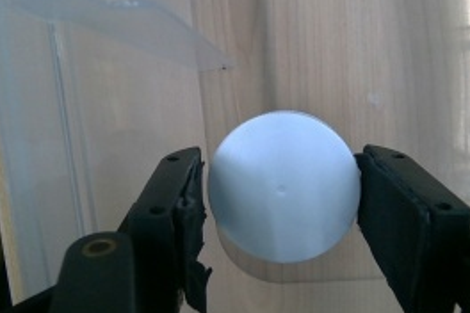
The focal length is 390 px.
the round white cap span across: 0.034 m
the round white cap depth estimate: 0.085 m
